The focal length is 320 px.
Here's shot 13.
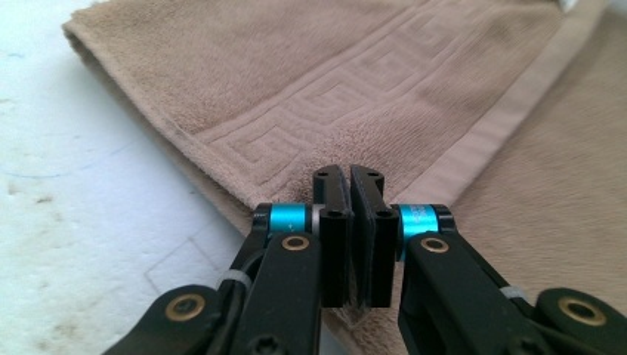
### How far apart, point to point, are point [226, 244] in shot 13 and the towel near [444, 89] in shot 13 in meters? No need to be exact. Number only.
0.15

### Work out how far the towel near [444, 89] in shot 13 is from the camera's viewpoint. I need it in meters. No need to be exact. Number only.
0.19

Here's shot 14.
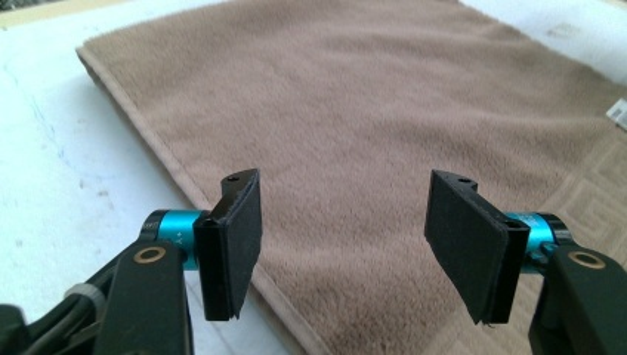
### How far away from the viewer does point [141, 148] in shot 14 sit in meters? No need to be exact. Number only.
0.20

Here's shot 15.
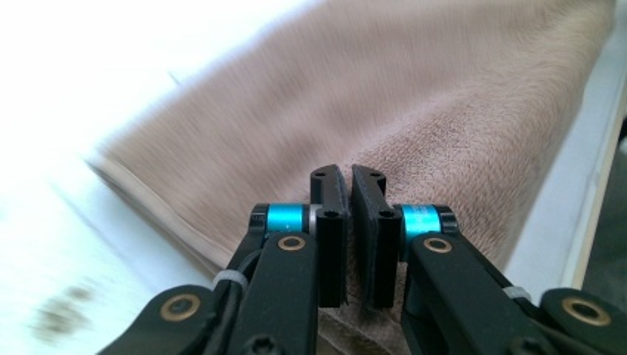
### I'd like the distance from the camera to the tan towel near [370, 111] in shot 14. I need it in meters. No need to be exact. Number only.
0.24

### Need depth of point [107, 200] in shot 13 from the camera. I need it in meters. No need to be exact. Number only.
0.13

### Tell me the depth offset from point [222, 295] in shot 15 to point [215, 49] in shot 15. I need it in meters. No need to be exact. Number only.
0.18

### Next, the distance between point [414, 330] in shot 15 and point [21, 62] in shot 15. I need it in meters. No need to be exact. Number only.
0.30

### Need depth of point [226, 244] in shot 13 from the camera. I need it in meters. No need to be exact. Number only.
0.12

